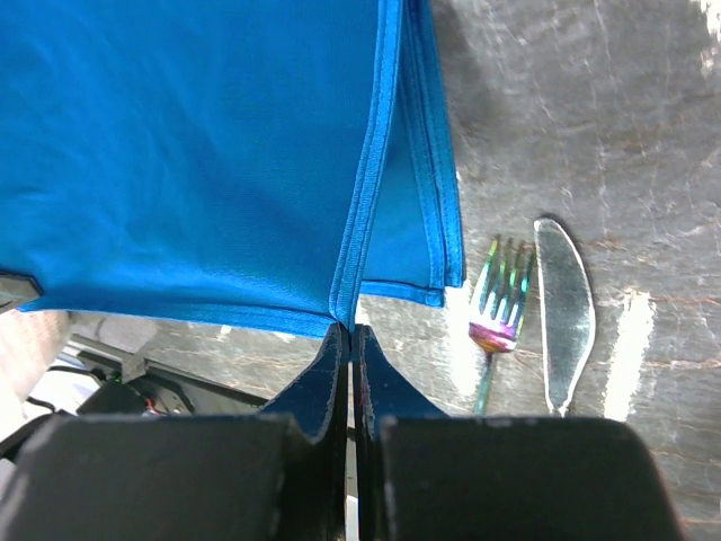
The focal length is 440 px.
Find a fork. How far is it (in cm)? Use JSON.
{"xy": [504, 281], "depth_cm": 20.7}
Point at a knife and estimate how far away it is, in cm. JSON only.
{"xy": [567, 301], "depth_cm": 19.6}
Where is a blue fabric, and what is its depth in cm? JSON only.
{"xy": [229, 162], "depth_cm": 19.5}
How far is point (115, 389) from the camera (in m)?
0.529
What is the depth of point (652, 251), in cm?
16.8
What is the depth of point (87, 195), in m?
0.232
